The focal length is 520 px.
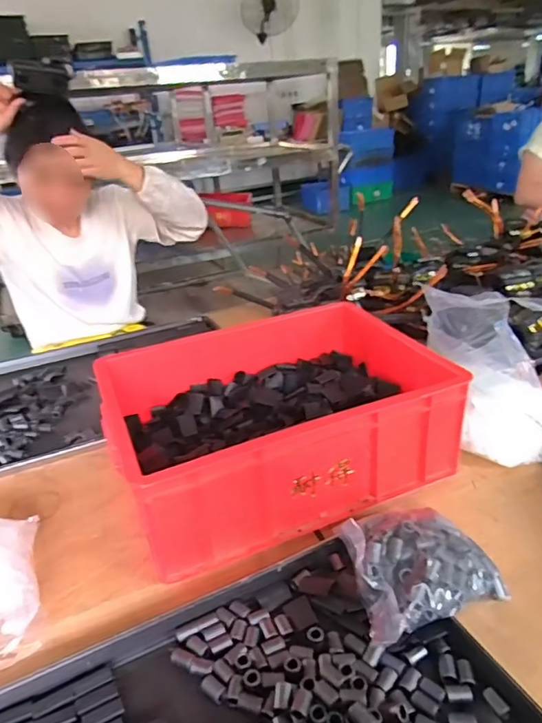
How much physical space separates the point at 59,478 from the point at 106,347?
16.54 inches

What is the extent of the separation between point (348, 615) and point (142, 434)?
377 millimetres

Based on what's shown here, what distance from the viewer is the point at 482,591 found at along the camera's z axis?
488 mm

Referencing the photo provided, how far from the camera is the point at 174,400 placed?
75.9 cm

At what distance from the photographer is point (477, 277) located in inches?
42.98

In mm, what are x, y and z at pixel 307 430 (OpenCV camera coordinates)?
(38, 72, 548)

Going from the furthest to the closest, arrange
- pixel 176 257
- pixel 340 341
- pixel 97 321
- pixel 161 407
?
pixel 176 257 > pixel 97 321 > pixel 340 341 > pixel 161 407

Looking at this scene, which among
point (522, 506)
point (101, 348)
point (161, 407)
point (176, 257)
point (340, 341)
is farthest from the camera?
point (176, 257)

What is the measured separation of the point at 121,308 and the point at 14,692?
38.11 inches

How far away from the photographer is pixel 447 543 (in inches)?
20.08

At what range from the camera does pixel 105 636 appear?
51.2cm

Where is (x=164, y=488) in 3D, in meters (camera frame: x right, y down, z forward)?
(-0.103, 0.122, 0.505)

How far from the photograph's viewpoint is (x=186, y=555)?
54.4 cm

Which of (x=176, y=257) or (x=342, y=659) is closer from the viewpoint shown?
(x=342, y=659)

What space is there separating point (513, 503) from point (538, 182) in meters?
1.71

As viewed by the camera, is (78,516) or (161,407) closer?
(78,516)

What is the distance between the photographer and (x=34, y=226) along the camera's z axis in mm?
1204

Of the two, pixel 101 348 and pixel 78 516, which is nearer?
pixel 78 516

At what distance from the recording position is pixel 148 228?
4.272 ft

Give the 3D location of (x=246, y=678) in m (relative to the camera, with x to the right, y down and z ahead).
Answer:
(-0.021, 0.267, 0.441)

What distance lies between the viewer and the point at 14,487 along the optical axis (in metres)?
0.71

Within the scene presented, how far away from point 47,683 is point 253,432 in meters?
0.36

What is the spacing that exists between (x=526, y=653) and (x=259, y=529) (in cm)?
27.2
